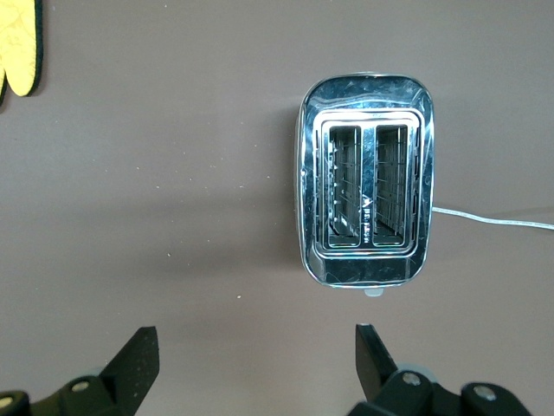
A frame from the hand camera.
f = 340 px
does the camera sit more than 250 mm from the spot at pixel column 248, row 79
[A] No [B] Yes
-> B
Which one is farther, camera-wise: the spot at pixel column 376, row 281 or the spot at pixel column 208, row 204?
[A] the spot at pixel column 208, row 204 [B] the spot at pixel column 376, row 281
-> A
Need depth of the spot at pixel column 272, row 71 from the camera.
[A] 530 mm [B] 257 mm [C] 125 mm [D] 1091 mm
-> A
Please verify whether the lens is less than 300 mm from the spot at pixel column 459, row 73.
[A] Yes [B] No
-> B
depth of the toaster near column 366, row 178
[A] 176 mm [B] 381 mm [C] 82 mm [D] 38 mm
-> B
